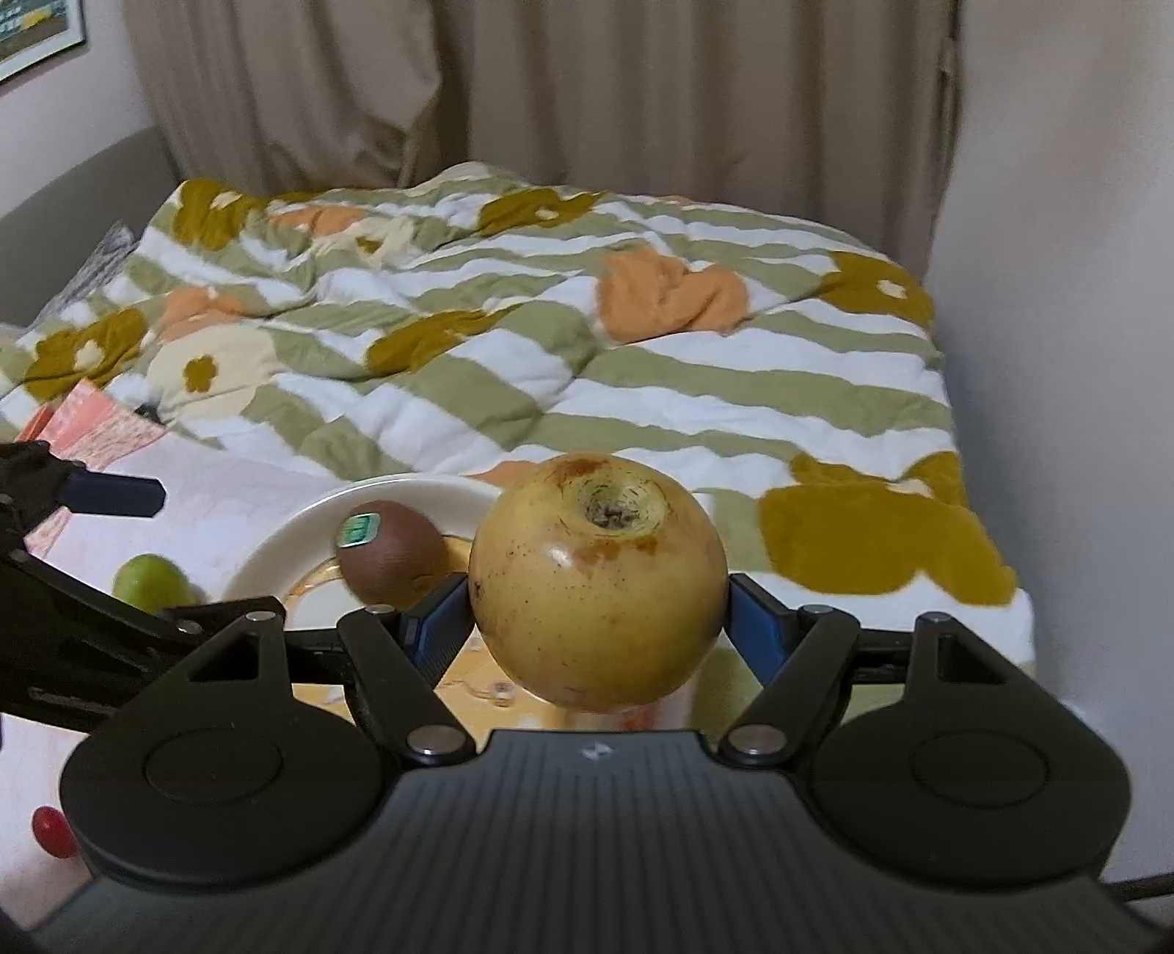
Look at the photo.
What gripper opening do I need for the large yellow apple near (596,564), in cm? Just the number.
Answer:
5.9
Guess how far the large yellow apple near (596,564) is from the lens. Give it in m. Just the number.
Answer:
0.109
